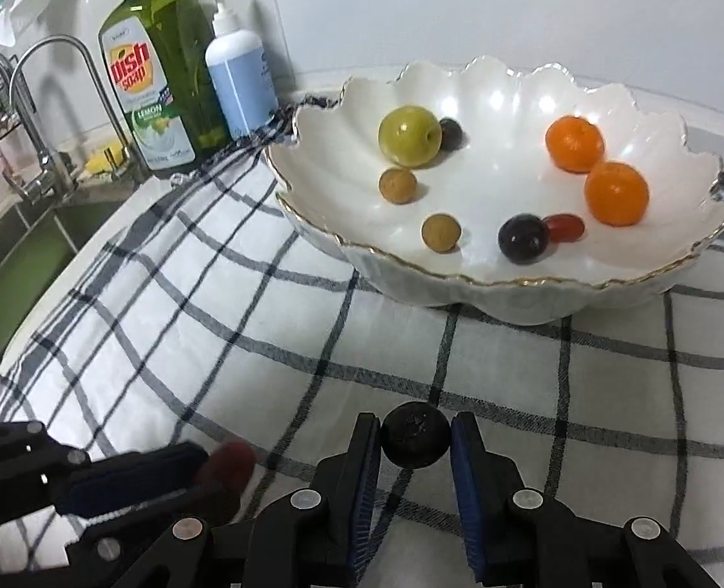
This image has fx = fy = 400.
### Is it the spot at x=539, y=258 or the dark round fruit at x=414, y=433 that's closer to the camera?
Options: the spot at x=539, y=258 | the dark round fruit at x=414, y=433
the dark round fruit at x=414, y=433

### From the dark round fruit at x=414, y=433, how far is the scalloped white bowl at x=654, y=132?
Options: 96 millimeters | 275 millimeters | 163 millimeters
275 millimeters

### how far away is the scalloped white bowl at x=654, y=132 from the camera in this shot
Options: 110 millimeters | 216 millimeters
216 millimeters

